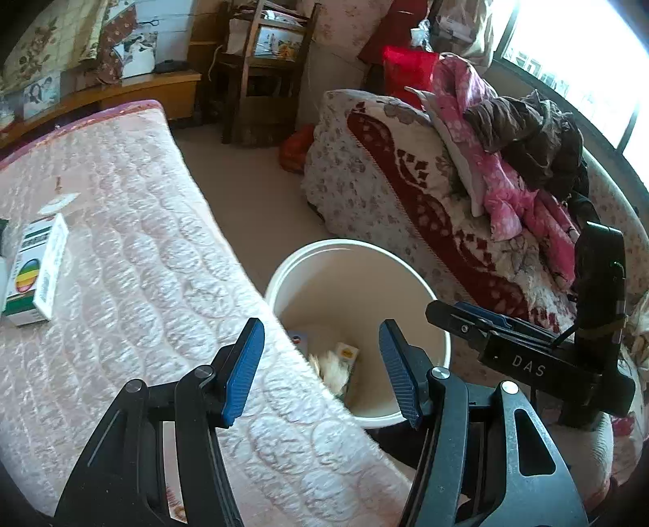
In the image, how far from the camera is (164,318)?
0.146m

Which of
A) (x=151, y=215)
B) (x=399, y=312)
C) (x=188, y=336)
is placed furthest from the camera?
(x=399, y=312)

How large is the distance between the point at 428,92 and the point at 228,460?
81.3cm

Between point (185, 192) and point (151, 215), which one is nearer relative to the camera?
point (151, 215)

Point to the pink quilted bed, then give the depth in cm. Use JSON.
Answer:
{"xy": [134, 259], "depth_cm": 16.5}

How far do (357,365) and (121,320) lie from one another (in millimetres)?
446

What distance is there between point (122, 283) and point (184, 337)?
2.86 inches

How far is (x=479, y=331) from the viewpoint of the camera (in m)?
0.127

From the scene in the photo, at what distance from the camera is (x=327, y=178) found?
0.825m

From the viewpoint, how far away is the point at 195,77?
87.0 centimetres

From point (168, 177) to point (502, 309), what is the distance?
63.7 cm

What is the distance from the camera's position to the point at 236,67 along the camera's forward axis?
89.2 centimetres

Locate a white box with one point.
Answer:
[34, 276]

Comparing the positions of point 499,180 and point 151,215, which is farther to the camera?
point 499,180

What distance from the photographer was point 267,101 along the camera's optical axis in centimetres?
106.7

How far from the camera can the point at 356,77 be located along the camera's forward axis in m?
1.170

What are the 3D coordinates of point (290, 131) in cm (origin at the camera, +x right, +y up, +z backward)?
(-17.8, 76.2, -127.6)

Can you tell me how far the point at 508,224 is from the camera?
0.446m

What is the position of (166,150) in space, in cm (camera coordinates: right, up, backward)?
(-22.2, 16.4, -27.9)
